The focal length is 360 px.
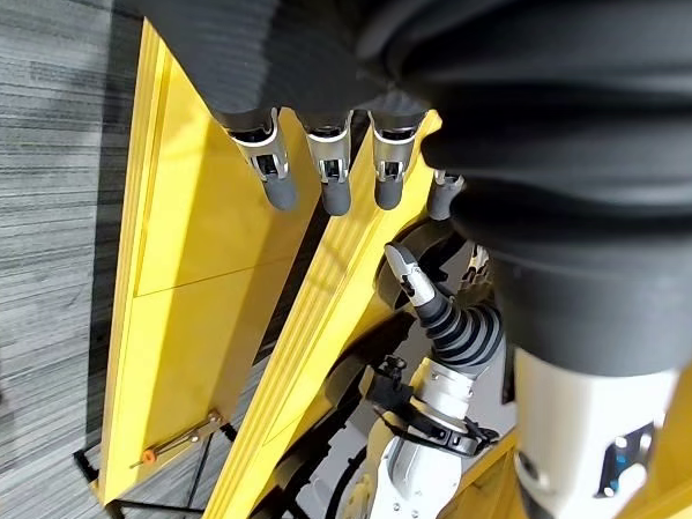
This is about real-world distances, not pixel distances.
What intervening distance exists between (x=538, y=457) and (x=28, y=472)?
1.545 metres

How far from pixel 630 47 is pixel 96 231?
988 millimetres

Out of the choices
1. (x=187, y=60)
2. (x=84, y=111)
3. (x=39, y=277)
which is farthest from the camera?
(x=39, y=277)

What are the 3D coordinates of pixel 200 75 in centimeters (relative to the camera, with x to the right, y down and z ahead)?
(-3.2, -4.0, 8.4)

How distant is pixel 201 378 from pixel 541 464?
1220 millimetres

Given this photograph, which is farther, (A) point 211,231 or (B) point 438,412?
(A) point 211,231

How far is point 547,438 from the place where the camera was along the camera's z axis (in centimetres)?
7.5

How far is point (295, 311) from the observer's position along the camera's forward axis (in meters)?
0.461

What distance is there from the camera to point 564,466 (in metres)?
0.075

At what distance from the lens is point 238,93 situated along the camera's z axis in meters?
0.089

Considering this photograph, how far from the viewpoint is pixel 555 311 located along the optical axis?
0.198 ft

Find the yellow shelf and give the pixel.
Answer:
(196, 279)

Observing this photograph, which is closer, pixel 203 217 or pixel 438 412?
pixel 438 412

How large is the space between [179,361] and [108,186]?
470mm

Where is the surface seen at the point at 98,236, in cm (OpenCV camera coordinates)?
(-55.9, -5.0, 84.3)

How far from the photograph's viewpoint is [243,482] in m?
0.619

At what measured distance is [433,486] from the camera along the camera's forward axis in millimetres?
232

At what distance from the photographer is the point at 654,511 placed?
0.901ft
